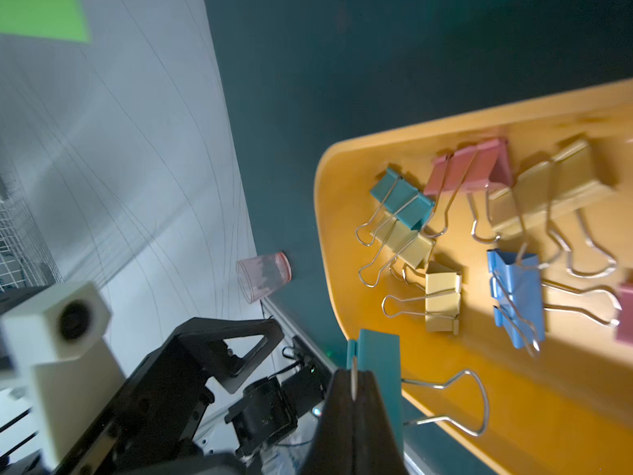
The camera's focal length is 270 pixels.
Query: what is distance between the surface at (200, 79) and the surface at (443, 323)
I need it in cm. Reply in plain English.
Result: Between the surface at (200, 79) and the surface at (443, 323), the distance is 60.4 centimeters.
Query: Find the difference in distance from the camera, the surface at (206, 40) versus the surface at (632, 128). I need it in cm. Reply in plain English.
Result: From the camera, the surface at (206, 40) is more distant than the surface at (632, 128) by 44.9 centimeters.
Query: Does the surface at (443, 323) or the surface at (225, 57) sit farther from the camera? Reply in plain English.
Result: Of the surface at (443, 323) and the surface at (225, 57), the one sitting further away is the surface at (225, 57).
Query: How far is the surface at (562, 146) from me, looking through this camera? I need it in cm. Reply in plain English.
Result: The range from the camera to the surface at (562, 146) is 12.6 centimeters.
